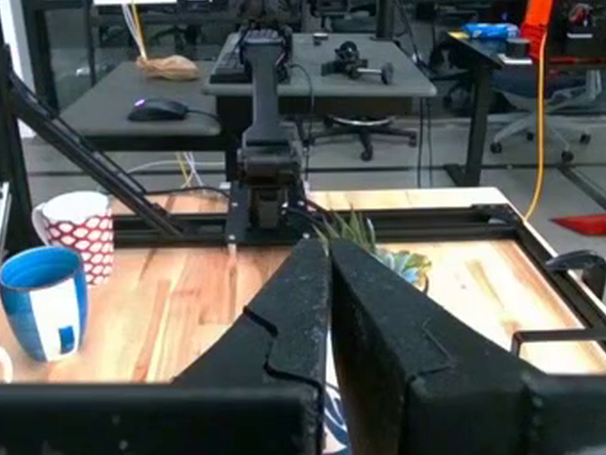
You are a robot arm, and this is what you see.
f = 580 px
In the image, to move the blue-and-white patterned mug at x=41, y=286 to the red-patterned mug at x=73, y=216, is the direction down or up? up
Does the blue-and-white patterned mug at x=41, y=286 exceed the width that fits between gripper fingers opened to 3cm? yes
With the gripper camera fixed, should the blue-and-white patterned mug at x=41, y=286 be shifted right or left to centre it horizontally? right
